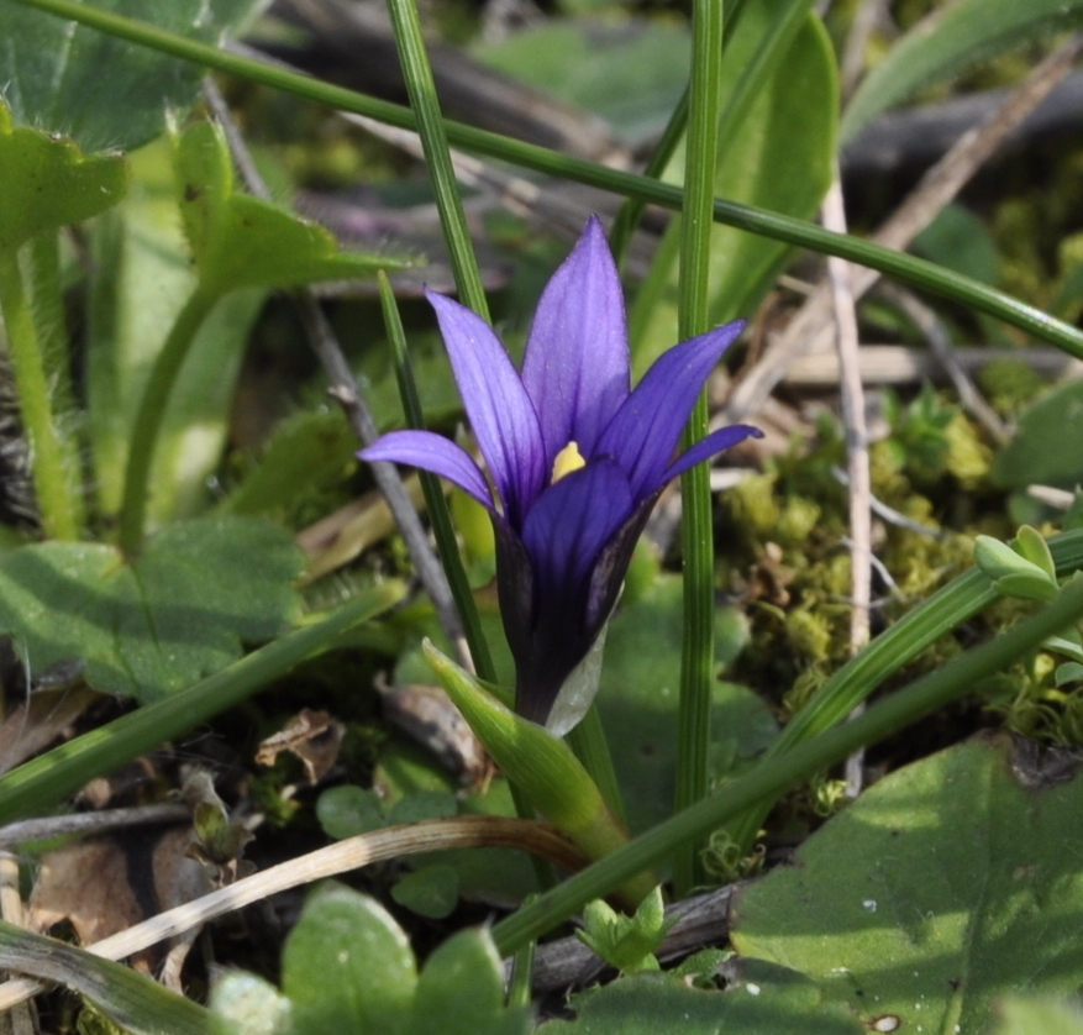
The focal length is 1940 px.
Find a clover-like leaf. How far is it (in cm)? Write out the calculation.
Location: (251, 226)
Endpoints: (174, 164), (367, 276)
Span in the image = sqrt((367 - 174)^2 + (276 - 164)^2) = 223 px
Actual span: about 1.0 cm
Distance from the camera = focal length * actual span / span in the image = 1940 * 1.0 / 223 = 8.7 cm
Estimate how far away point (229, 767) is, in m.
0.091
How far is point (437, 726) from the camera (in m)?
0.091
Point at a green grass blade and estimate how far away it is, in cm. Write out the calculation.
Location: (437, 495)
Endpoints: (382, 273), (485, 681)
Span in the image = sqrt((485 - 382)^2 + (681 - 273)^2) = 421 px
Actual span: about 1.8 cm
Distance from the camera = focal length * actual span / span in the image = 1940 * 1.8 / 421 = 8.3 cm
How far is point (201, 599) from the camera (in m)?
0.090
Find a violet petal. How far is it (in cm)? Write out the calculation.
Location: (579, 347)
Endpoints: (550, 468), (594, 216)
Span in the image = sqrt((594 - 550)^2 + (468 - 216)^2) = 256 px
Actual span: about 1.0 cm
Distance from the camera = focal length * actual span / span in the image = 1940 * 1.0 / 256 = 7.6 cm
